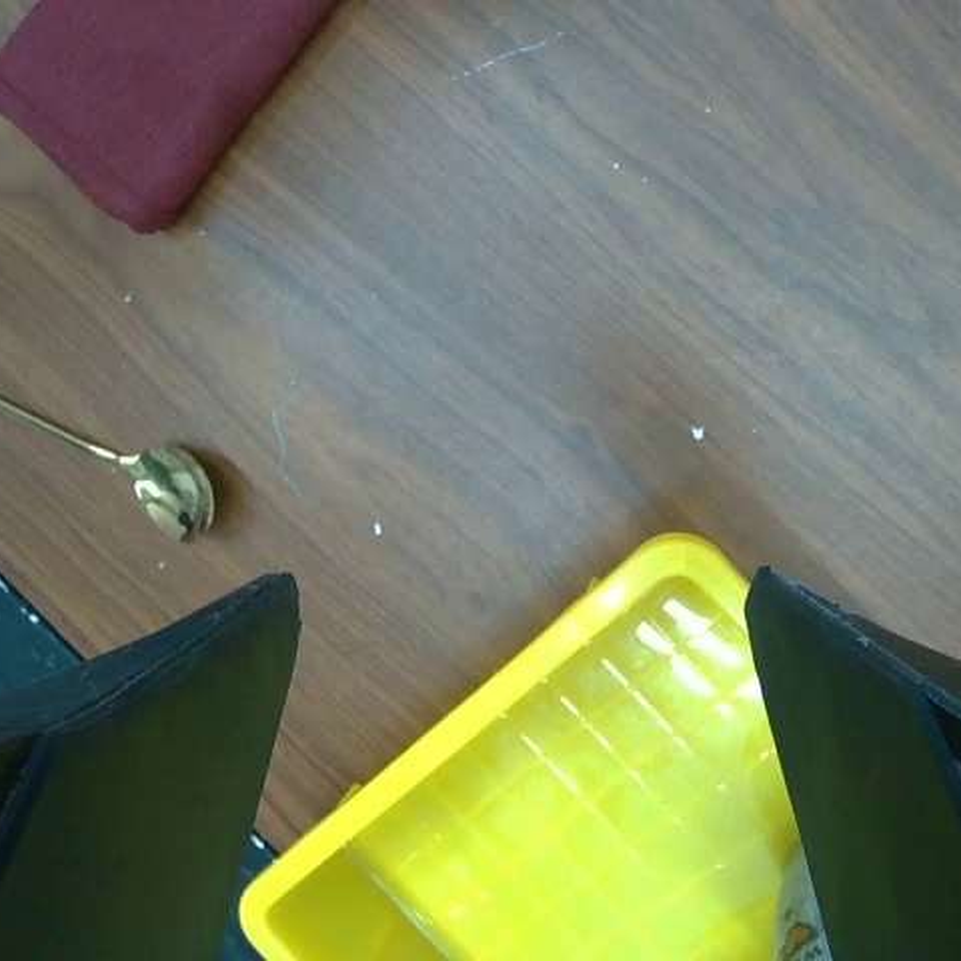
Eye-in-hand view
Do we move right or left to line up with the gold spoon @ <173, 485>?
left
